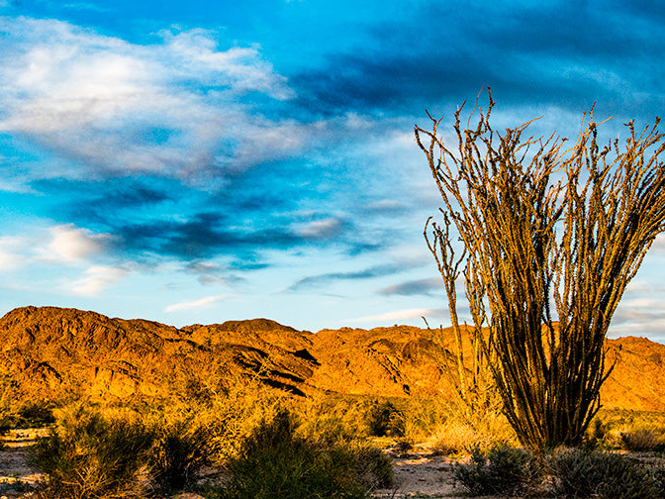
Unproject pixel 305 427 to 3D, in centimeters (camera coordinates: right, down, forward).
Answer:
(-51, 305, 1312)

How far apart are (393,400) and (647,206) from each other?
22488mm

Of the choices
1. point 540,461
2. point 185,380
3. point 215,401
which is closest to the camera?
point 540,461

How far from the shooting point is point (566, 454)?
1106 centimetres

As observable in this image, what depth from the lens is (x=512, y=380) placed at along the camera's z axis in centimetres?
1215

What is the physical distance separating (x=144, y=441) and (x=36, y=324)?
33.9 m

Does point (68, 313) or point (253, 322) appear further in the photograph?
point (253, 322)

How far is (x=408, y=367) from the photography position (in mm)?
41069

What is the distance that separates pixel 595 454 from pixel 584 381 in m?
1.21

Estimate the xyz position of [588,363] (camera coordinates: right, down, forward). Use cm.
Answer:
(375, 168, 1186)

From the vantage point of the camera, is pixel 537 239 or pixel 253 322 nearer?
pixel 537 239

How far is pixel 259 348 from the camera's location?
1715 inches

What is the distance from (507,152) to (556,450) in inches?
176

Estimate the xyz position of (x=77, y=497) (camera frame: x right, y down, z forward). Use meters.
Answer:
(-3.49, 3.38, 10.03)

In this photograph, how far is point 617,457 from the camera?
36.5 ft

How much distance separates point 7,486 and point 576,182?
32.8 ft

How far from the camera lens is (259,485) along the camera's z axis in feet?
22.2

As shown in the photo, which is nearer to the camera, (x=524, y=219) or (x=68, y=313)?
(x=524, y=219)

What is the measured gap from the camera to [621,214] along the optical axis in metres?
11.7

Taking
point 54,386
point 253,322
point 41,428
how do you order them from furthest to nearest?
point 253,322 → point 54,386 → point 41,428

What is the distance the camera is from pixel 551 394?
11918 mm

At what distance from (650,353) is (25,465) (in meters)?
35.6

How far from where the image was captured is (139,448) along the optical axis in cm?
1110
